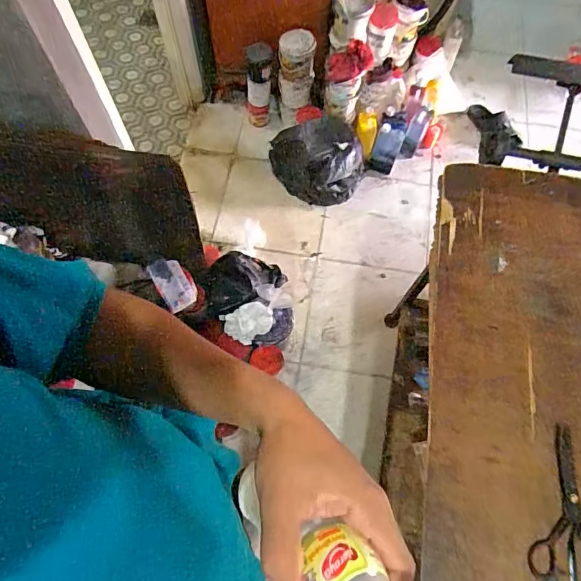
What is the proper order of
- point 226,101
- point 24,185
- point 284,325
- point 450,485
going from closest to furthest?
point 450,485
point 24,185
point 284,325
point 226,101

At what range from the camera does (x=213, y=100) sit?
1.901 metres

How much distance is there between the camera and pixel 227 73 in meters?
1.821

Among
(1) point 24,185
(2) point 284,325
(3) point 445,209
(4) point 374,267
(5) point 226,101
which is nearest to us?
(3) point 445,209

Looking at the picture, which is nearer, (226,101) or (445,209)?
(445,209)

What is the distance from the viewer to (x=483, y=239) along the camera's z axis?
793 mm

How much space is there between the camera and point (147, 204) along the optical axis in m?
1.187

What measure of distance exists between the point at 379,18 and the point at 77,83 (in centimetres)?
114.4

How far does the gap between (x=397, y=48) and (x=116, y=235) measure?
1.303m

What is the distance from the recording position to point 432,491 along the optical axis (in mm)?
644

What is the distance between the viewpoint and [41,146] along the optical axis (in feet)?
3.440

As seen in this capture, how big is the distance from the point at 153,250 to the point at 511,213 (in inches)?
36.70

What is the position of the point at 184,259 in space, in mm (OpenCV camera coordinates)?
(-312, -92, 1306)

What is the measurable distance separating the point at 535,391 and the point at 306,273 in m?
1.011

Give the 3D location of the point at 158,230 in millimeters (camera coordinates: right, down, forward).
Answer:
(-371, -169, 1247)

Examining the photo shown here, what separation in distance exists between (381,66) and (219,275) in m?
0.967

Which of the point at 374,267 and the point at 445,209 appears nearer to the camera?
the point at 445,209

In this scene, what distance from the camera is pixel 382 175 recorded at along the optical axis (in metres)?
1.805

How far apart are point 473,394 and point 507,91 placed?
5.591ft

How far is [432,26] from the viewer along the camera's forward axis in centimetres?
184.7

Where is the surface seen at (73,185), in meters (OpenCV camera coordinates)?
(-0.553, -0.267, 1.129)

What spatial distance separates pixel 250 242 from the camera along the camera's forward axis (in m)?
1.643

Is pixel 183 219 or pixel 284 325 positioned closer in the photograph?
pixel 183 219
